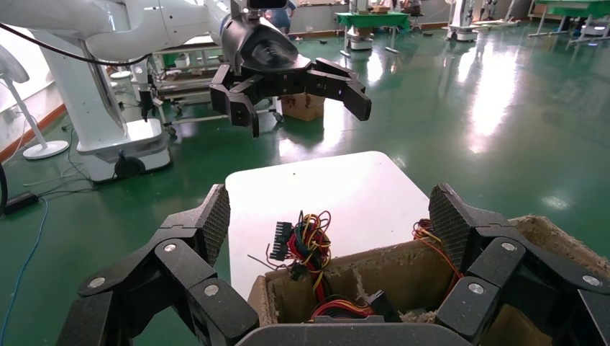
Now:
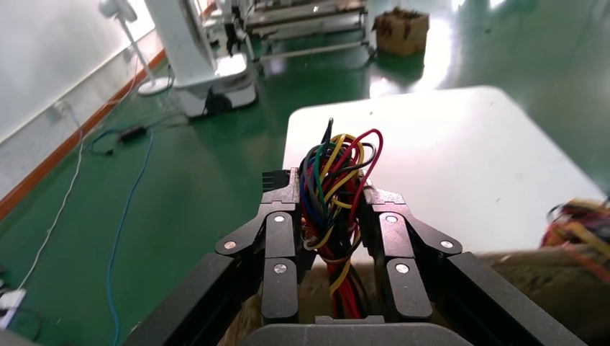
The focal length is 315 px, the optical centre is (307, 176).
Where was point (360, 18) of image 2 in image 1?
hidden
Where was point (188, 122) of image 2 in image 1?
[92, 188]
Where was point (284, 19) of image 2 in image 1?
[196, 88]
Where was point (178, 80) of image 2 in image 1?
[84, 144]
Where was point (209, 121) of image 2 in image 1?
[118, 185]
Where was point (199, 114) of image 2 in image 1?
[108, 178]
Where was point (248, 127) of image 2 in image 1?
[164, 190]
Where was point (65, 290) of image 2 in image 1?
out of view
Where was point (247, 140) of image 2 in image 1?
[164, 203]
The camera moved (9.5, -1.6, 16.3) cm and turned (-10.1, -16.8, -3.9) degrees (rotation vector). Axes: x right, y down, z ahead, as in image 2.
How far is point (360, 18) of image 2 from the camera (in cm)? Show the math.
Match in image 1: hidden, so can't triangulate
Depth ≈ 252.6 cm
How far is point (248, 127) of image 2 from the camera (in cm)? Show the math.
Match in image 1: (164, 190)
Lens distortion: small
With the camera's turn undone = (164, 190) rotated by (10.1, 16.8, 3.9) degrees = (265, 129)
Parallax in x = 265 - 248 = 17 px
Pixels from centre = 265 - 307 = -42 px
Depth = (focal length × move right - pixels from centre × move ahead) / parallax = (315 × 9.5 - (-42) × 16.3) / 17 = (2992.5 - (-684.6)) / 17 = 3677.1 / 17 = 216.3 cm
